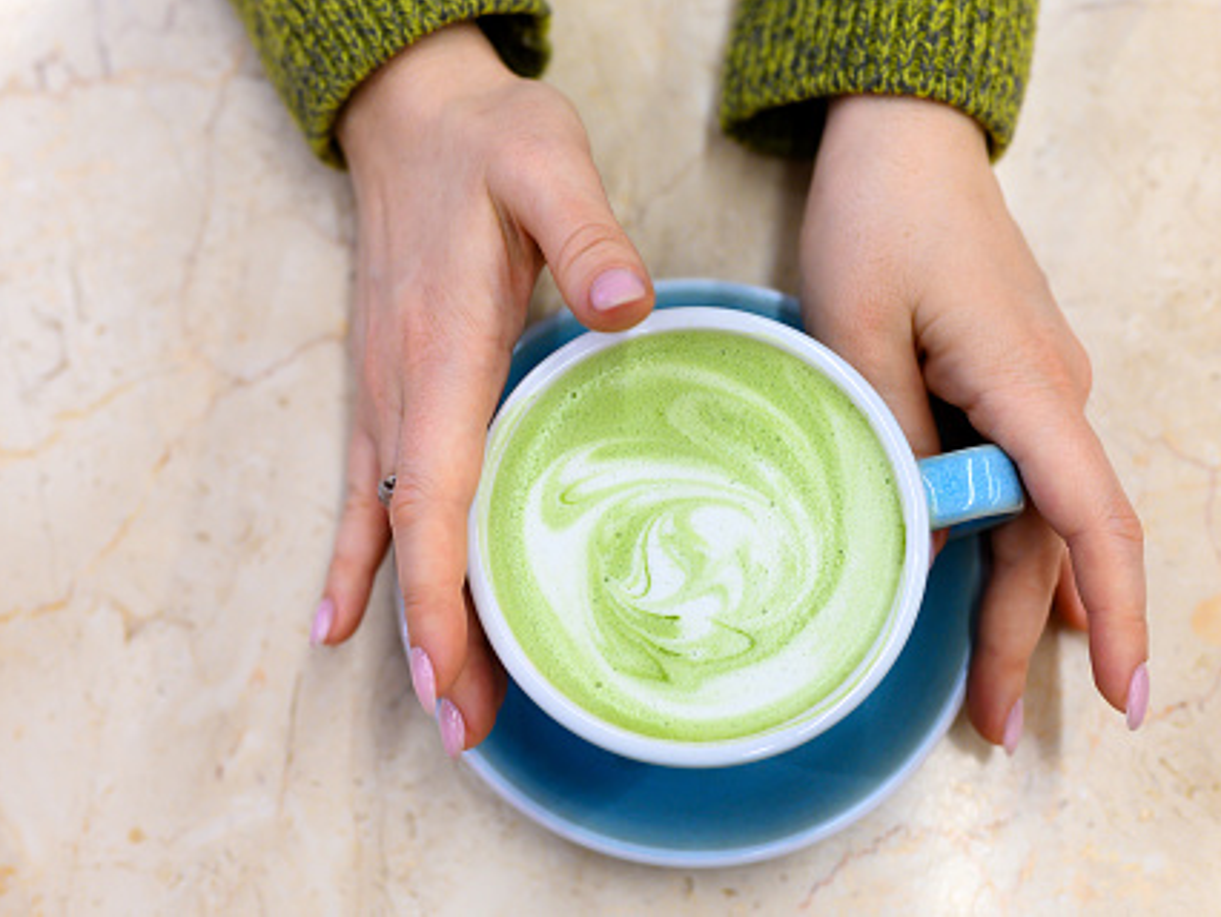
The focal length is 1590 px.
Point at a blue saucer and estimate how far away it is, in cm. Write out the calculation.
Pixel: (763, 786)
Opposite edges: (614, 855), (958, 540)
Span in pixels = sqrt((958 - 614)^2 + (855 - 540)^2) = 466 px
Real span: about 12.1 cm
Distance from the camera = focal length * real span / span in pixels = 1590 * 12.1 / 466 = 41.3 cm
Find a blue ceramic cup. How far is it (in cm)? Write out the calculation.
Pixel: (915, 491)
Opposite edges: (485, 629), (1007, 462)
Span in pixels = sqrt((1007 - 485)^2 + (629 - 462)^2) = 548 px
Real span: about 12.8 cm
Distance from the camera = focal length * real span / span in pixels = 1590 * 12.8 / 548 = 37.1 cm
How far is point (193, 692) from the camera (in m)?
0.451
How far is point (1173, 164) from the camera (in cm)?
48.1
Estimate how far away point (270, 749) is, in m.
0.448
